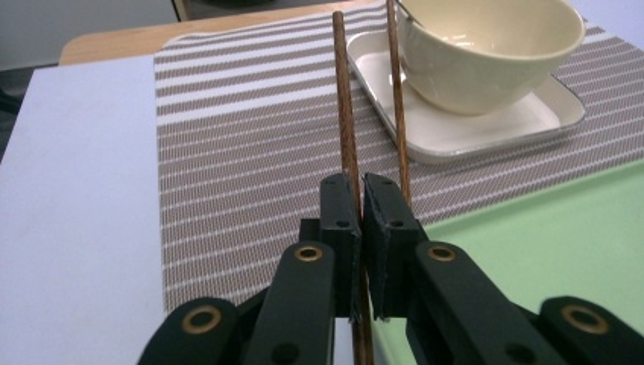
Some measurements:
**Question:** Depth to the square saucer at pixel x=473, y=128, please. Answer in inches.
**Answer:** Approximately 9.6 in

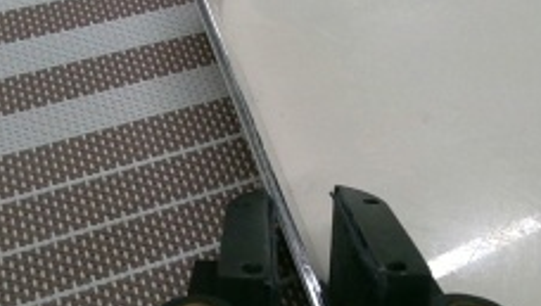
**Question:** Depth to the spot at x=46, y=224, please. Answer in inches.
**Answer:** Approximately 4.4 in

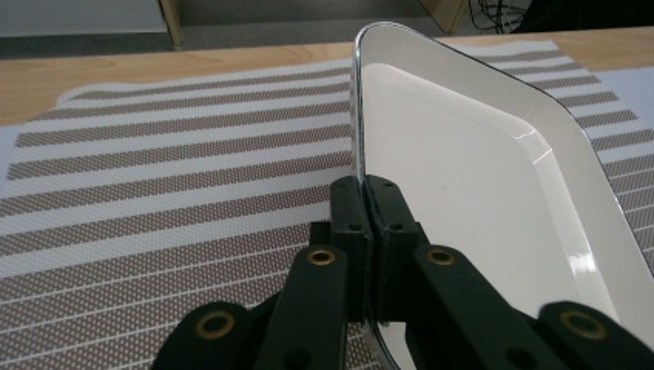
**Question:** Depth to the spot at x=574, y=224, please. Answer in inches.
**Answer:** Approximately 7.0 in

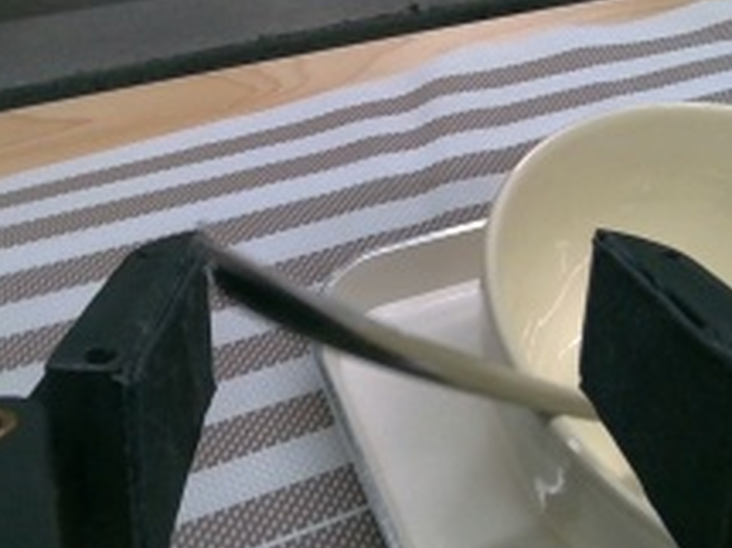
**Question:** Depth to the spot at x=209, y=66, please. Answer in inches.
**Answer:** Approximately 49.7 in

